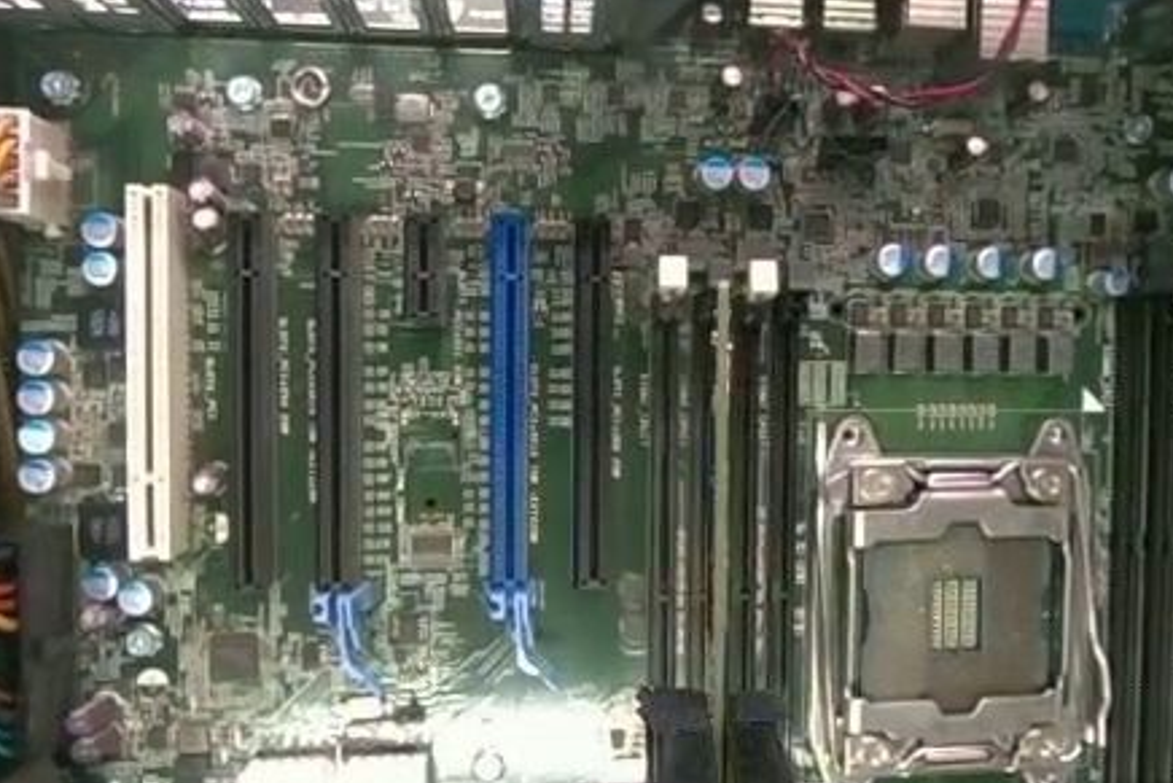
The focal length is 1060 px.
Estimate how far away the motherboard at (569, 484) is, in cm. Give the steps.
Physical size ≈ 27.5 cm
Opposite edges: (31, 494), (1120, 474)
Size in pixels = √((1120 − 31)² + (494 − 474)²) = 1089 px
Distance from the camera = focal length × physical size / size in pixels = 1060 × 27.5 / 1089 = 26.8 cm
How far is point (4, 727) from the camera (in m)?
0.228
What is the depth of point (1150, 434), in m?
0.284
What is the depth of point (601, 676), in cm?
26.9
